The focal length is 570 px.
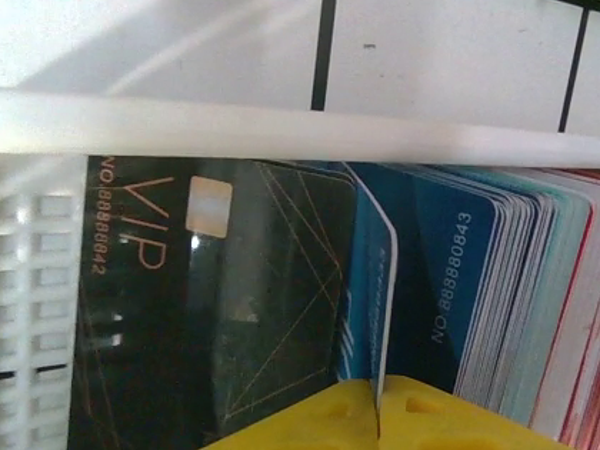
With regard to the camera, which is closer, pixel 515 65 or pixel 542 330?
pixel 542 330

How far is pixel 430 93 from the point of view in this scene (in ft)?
0.51

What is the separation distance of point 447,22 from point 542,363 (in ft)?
0.30

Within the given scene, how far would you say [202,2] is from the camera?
0.12 metres

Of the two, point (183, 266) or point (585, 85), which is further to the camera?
point (585, 85)

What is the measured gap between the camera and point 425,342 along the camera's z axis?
107mm

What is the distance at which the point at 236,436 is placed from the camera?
0.07 meters

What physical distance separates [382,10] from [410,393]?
3.86 inches

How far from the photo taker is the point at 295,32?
131 millimetres

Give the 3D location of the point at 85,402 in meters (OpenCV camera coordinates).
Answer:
(-0.045, 0.037, 0.126)

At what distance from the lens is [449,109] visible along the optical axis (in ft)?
0.53

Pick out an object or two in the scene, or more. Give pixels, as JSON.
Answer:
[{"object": "black VIP card", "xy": [222, 310]}, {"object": "blue card", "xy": [370, 283]}, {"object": "white slotted tray", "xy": [336, 126]}]

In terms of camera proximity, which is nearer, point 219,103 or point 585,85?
point 219,103

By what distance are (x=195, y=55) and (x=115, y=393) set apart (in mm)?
73

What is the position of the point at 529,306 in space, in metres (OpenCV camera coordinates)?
(0.047, 0.017, 0.112)

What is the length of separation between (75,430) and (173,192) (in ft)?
0.19

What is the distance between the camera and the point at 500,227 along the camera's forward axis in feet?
0.33

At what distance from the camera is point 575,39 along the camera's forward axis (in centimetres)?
17.7
